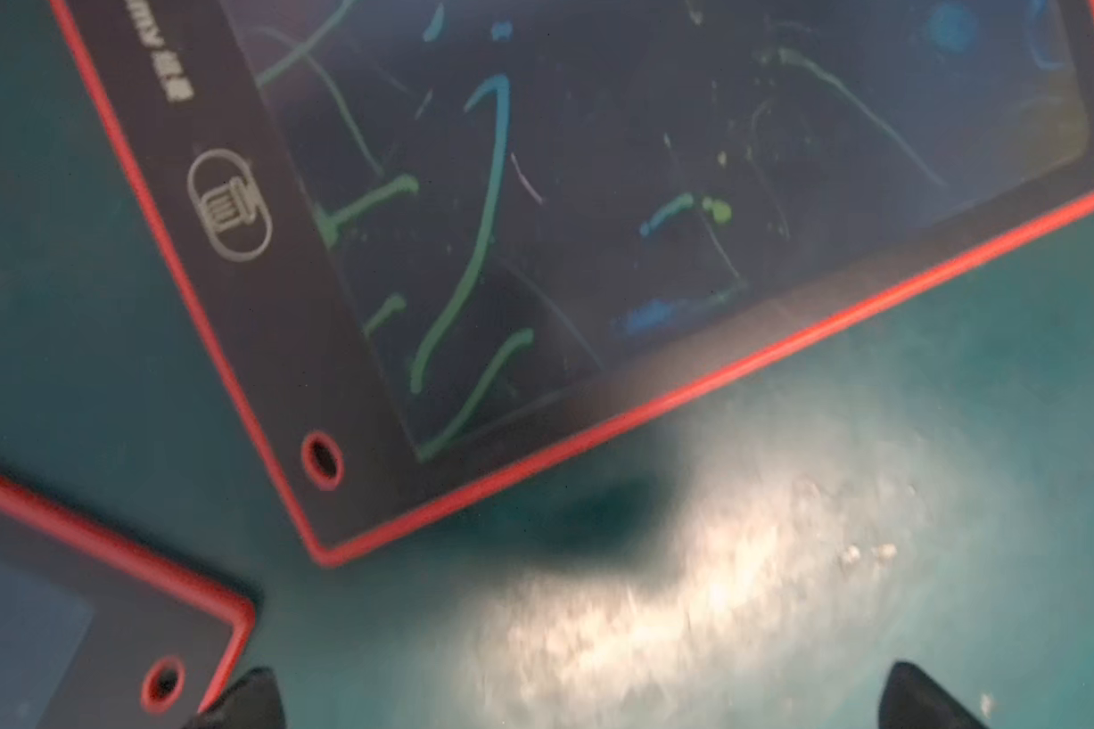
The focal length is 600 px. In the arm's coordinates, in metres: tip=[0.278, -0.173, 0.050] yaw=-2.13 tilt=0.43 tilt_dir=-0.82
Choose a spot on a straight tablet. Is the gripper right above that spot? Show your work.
Straight tablet: at (583, 70)
Spot straight below the gripper: (562, 557)
Offset right in the image: about 0.005 m
Offset up in the image: about 0.099 m
Image right, in the arm's axes = (cos(yaw), sin(yaw)) = (cos(-2.13), sin(-2.13)) = (-0.531, -0.848)
Image up, in the arm's axes = (-sin(yaw), cos(yaw)) = (0.848, -0.531)
Move = offset right * image right + offset up * image up = 0.005 * (-0.531, -0.848) + 0.099 * (0.848, -0.531) = (0.081, -0.057) m
Target = tip + move = (0.278, -0.173) + (0.081, -0.057) = (0.359, -0.230) m
Length of the move = sqrt(0.081^2 + (-0.057)^2) = 0.099 m
Lined up (within 0.02 m)? 0.099 >= 0.02, so no
